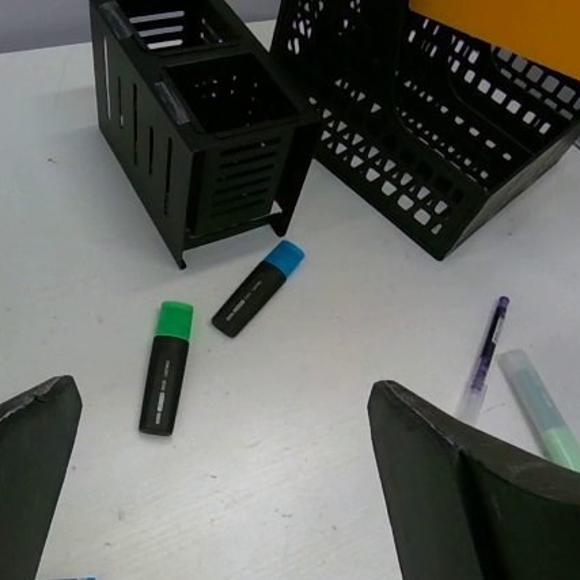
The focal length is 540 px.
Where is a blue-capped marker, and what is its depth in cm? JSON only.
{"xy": [270, 275], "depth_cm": 44.8}
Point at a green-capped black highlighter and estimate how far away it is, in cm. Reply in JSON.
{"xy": [171, 342], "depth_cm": 39.8}
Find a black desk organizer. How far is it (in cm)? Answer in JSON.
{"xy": [189, 114], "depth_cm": 36.2}
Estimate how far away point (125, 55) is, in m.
0.390
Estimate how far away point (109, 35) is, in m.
0.407
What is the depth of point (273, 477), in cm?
37.7
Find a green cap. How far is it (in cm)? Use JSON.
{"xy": [177, 315], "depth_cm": 41.1}
